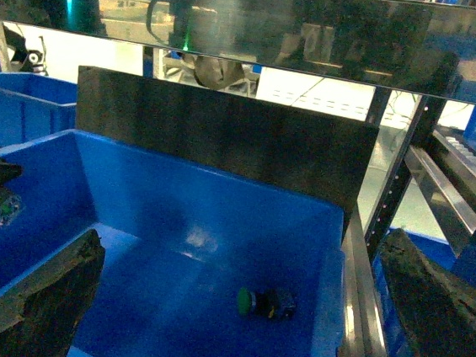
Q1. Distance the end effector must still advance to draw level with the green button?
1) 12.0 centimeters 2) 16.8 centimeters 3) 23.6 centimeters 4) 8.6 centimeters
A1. 3

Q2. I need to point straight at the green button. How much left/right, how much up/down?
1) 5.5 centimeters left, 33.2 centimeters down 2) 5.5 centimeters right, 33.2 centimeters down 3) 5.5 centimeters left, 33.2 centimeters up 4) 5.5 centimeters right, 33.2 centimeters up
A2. 2

